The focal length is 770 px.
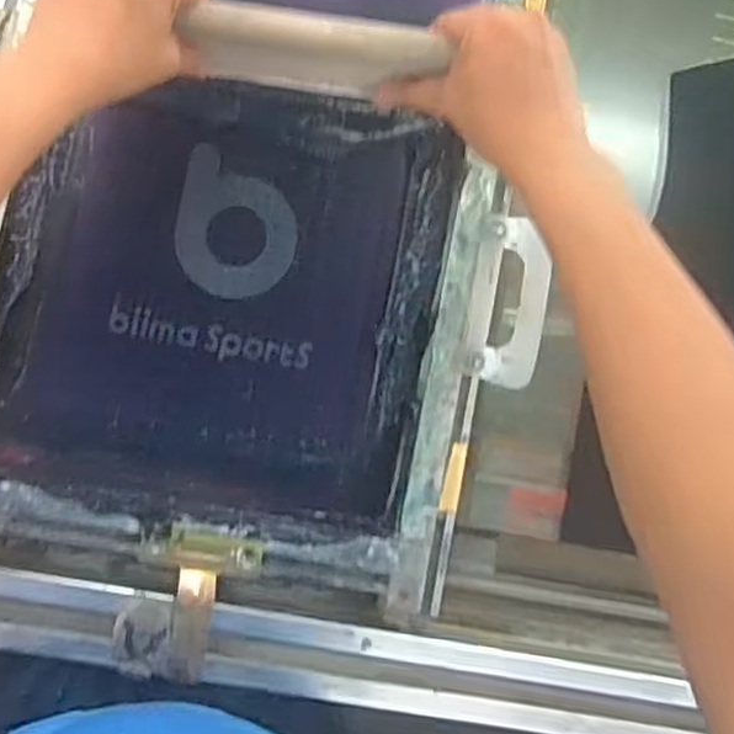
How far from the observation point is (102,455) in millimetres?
549

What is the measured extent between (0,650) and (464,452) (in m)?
0.34

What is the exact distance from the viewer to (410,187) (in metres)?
0.58

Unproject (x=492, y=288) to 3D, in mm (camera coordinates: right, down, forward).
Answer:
(86, -62, 586)

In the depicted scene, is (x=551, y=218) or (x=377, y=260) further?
(x=377, y=260)

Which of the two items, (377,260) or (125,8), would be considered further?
(377,260)

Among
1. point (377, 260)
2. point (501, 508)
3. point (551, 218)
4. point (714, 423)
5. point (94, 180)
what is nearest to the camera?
point (714, 423)

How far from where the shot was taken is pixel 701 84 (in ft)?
2.06

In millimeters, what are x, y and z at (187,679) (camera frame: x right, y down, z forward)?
(-124, 195, 555)

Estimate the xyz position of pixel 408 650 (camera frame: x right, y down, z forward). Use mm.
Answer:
(19, 185, 610)

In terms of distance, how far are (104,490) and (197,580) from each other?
0.09 m

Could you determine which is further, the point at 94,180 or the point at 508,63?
the point at 94,180

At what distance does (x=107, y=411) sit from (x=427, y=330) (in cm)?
24.2

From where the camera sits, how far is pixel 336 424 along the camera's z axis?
600 millimetres

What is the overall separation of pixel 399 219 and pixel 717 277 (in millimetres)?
268

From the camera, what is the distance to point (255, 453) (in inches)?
22.85

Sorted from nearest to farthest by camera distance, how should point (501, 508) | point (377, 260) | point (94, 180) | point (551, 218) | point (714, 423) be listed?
1. point (714, 423)
2. point (551, 218)
3. point (94, 180)
4. point (377, 260)
5. point (501, 508)

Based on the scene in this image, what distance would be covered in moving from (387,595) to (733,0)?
54.3 cm

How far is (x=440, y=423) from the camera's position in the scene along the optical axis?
1.954 feet

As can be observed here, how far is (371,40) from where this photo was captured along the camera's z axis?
0.43m

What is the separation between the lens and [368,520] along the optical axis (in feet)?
2.00

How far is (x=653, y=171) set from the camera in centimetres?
64.7

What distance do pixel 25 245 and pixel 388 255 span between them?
270 millimetres
